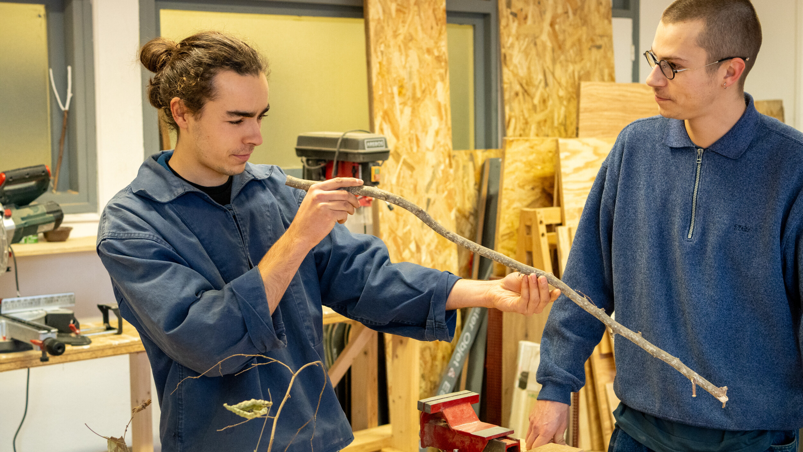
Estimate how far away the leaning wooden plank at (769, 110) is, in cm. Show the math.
Opposite edges: (755, 108), (783, 108)
Real size ≈ 18.3 cm
Apparent size = 783 - 755 = 28 px
Focal length ≈ 690 px
Distance = focal length * real size / apparent size = 690 * 18.3 / 28 = 451.0 cm
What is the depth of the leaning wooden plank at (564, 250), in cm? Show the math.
Opposite edges: (560, 225), (560, 277)
Real size ≈ 26.4 cm
Apparent size = 277 - 225 = 52 px
Distance = focal length * real size / apparent size = 690 * 26.4 / 52 = 350.3 cm
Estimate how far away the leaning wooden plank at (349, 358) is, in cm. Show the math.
Opposite edges: (365, 326), (333, 388)
Real size ≈ 29.8 cm
Apparent size = sqrt((365 - 333)^2 + (388 - 326)^2) = 70 px
Distance = focal length * real size / apparent size = 690 * 29.8 / 70 = 293.7 cm
